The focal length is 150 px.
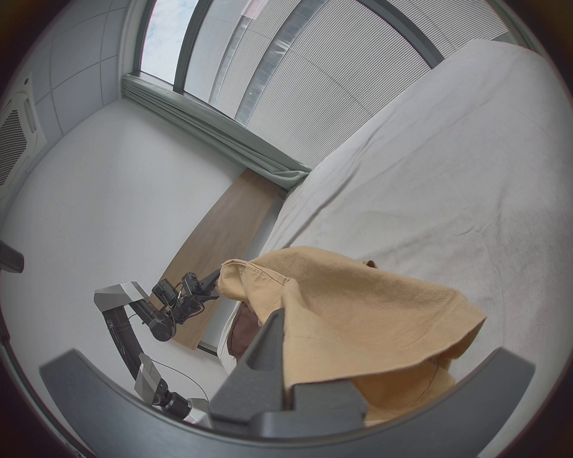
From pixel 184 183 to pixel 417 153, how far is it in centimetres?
143.9

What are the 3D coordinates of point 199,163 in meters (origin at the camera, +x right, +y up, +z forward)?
(-0.792, 0.605, 1.237)

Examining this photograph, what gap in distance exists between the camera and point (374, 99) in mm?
746

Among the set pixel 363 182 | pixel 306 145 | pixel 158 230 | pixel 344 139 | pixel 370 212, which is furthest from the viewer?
pixel 306 145

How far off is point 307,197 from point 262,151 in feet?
2.099

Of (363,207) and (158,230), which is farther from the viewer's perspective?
(158,230)

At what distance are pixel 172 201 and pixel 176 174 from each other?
0.269 meters

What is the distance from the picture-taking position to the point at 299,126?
1.063 m

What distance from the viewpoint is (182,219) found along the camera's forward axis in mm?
1001

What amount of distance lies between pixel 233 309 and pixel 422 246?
99.7 cm

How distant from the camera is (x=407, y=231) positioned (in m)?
0.251

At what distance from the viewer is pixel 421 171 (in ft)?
0.912

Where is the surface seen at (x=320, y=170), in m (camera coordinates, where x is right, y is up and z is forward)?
(0.241, 0.412, 1.022)

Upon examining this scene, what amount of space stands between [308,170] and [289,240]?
79.0 cm

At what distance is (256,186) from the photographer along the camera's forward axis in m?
1.369

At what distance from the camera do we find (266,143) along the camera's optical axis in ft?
3.788

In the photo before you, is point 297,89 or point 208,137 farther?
point 208,137

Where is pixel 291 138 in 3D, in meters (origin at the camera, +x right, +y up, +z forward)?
(0.042, 0.746, 1.150)

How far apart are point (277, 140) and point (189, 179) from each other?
81.1 cm

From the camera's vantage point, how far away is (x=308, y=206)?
80.8 centimetres

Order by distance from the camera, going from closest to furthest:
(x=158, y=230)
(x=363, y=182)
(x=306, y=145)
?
(x=363, y=182), (x=158, y=230), (x=306, y=145)

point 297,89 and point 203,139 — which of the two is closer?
point 297,89

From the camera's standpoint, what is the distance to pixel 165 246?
87.8 centimetres
